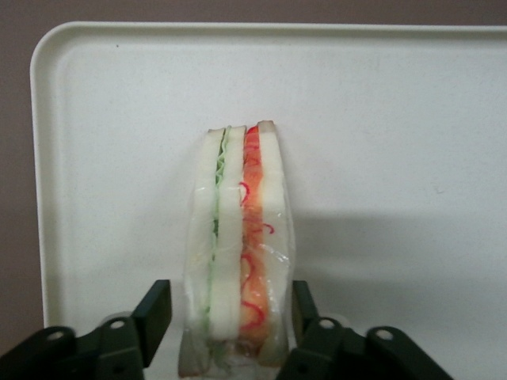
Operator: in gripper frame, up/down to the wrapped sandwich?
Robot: up 0.031 metres
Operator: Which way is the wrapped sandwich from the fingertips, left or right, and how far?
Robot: right 0.003 metres
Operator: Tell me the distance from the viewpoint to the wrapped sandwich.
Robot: 0.144 metres
